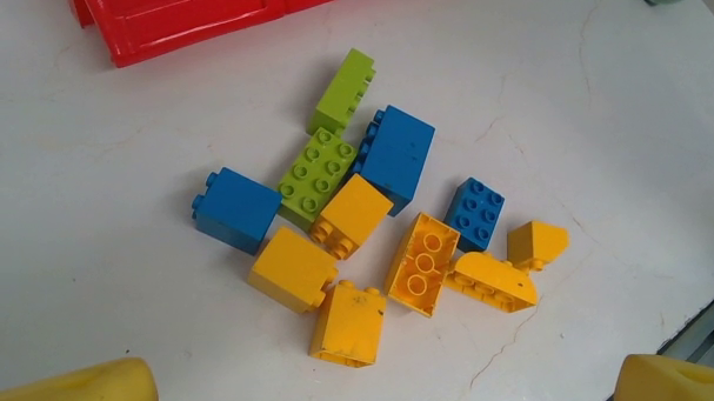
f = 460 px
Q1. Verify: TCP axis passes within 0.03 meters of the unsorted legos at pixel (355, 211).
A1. No.

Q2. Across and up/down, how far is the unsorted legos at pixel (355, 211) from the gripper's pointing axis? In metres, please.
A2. In the gripper's own frame, pointing the fingers straight at the unsorted legos at pixel (355, 211) calls for a shift of 0.016 meters left and 0.052 meters down.

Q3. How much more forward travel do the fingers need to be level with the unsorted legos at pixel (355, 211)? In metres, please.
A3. The unsorted legos at pixel (355, 211) is 0.186 meters ahead.

